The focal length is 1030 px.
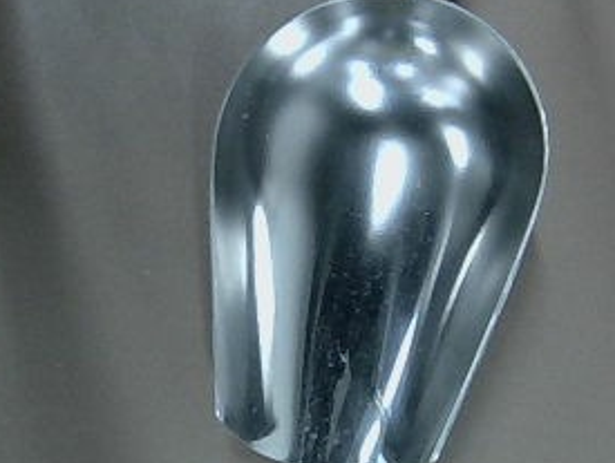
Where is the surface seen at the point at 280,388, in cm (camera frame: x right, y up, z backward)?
(-0.8, -4.8, -31.5)

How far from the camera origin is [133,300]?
1.111 ft

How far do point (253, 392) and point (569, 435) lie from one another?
105 millimetres

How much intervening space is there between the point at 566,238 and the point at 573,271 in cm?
1.1

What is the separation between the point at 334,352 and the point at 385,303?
0.02m

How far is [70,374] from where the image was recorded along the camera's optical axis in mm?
335

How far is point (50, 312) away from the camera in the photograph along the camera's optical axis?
33.7 centimetres

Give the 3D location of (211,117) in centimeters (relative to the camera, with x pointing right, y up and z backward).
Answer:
(-3.2, 3.8, -34.8)

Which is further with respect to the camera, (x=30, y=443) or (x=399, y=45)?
(x=30, y=443)

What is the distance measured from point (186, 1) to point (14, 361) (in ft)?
0.44

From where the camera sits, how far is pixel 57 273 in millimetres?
339

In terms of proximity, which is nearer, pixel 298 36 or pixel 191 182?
pixel 298 36

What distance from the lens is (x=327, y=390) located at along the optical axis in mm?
316

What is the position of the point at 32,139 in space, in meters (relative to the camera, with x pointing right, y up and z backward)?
(-0.092, 0.031, -0.344)

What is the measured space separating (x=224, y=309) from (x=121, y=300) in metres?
0.04

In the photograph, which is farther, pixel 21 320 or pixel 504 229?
pixel 21 320

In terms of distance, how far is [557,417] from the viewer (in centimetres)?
34.0

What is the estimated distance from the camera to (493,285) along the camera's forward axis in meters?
0.31

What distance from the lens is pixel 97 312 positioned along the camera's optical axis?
338 millimetres

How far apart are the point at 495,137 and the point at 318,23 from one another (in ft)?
0.20

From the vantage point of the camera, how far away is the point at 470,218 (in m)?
0.31

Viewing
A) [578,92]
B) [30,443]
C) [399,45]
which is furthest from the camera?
[578,92]

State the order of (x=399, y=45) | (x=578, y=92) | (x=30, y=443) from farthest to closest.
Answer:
(x=578, y=92), (x=30, y=443), (x=399, y=45)
